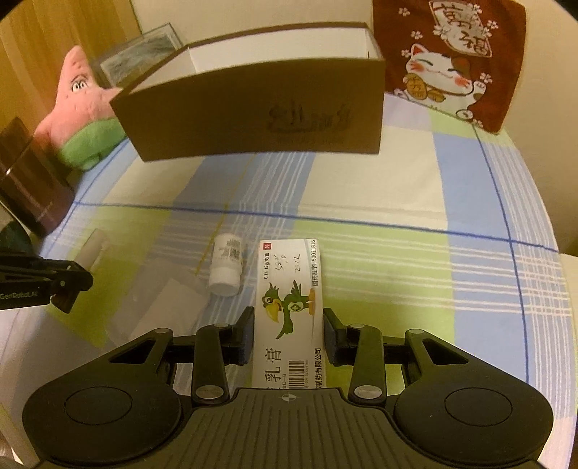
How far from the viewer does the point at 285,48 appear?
388 mm

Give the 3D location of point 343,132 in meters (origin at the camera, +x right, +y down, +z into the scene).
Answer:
(0.061, -0.130, 0.277)

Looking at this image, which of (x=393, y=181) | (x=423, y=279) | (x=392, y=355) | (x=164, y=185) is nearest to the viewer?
(x=392, y=355)

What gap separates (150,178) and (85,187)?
6.53 inches

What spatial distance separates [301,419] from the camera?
49 millimetres

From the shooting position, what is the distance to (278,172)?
29.9 centimetres

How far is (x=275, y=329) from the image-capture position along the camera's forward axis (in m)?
0.130

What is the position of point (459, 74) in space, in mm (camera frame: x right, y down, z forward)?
(246, -253, 268)

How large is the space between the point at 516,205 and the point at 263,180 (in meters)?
0.301

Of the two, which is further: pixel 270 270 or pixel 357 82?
pixel 357 82

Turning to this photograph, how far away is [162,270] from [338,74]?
259mm

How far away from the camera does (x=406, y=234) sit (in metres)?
0.231

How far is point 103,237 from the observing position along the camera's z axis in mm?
227

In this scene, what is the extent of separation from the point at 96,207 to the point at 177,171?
14.6cm

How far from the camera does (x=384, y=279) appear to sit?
0.211 meters

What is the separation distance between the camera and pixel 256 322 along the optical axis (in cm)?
13.3

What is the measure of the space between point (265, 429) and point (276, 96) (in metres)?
0.283

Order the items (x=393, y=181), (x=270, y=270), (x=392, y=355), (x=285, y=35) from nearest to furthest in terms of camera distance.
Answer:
(x=392, y=355)
(x=270, y=270)
(x=393, y=181)
(x=285, y=35)

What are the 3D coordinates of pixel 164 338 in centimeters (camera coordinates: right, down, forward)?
(-4.3, 3.1, 8.2)

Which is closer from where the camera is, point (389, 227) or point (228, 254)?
point (228, 254)

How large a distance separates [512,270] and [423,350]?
207mm

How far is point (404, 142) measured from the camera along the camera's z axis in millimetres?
303
